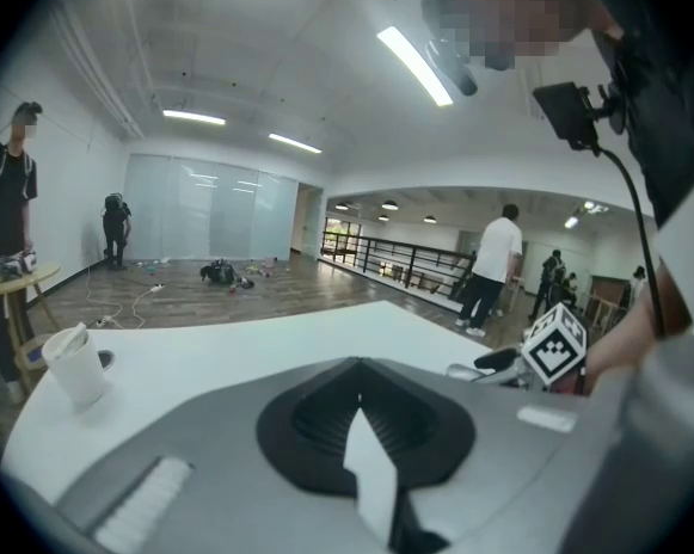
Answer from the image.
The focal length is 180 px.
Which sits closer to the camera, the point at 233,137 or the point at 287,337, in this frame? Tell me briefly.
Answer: The closer one is the point at 287,337.
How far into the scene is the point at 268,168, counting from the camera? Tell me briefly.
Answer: That's 13.1 ft.
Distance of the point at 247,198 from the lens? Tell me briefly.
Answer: About 12.8 ft from the camera.
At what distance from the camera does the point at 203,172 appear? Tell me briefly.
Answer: About 10.2 ft from the camera.
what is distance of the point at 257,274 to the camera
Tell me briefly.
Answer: Somewhere near 10.8 ft.
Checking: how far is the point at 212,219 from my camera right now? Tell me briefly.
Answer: About 11.6 ft from the camera.
